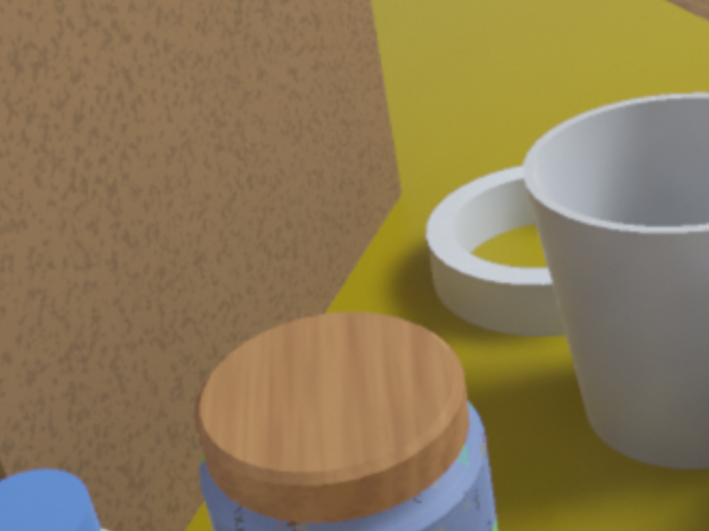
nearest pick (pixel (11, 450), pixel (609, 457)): pixel (11, 450)
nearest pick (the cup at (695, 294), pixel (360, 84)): the cup at (695, 294)
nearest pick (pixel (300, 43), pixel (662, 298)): pixel (662, 298)
